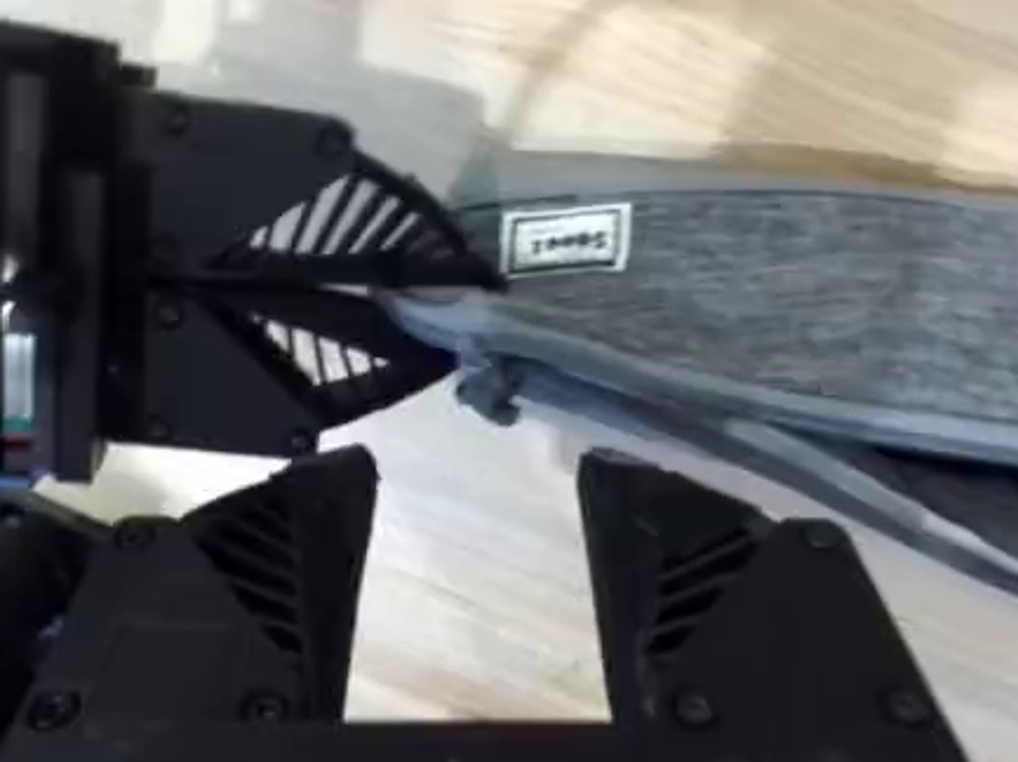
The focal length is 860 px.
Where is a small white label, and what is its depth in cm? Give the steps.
Pixel: (558, 238)
Endpoints: (501, 242), (627, 236)
Size in the image = sqrt((627 - 501)^2 + (242 - 236)^2) = 126 px
True size: about 3.6 cm
Distance = focal length * true size / size in the image = 860 * 3.6 / 126 = 24.6 cm
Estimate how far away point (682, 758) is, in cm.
10.1
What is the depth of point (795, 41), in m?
0.245
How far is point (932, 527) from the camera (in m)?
0.197
